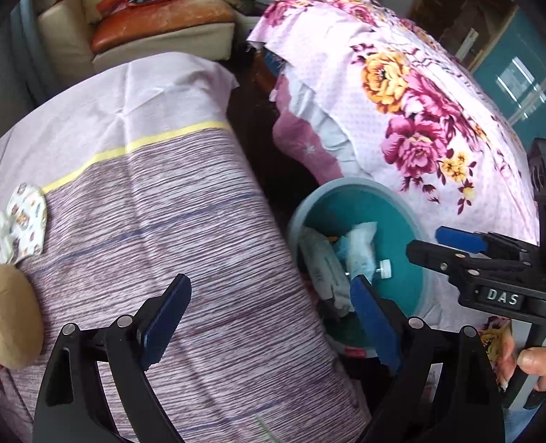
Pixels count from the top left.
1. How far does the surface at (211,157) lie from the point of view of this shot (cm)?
Approximately 18.2 centimetres.
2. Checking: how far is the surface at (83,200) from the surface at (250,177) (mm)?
Approximately 157 millimetres.
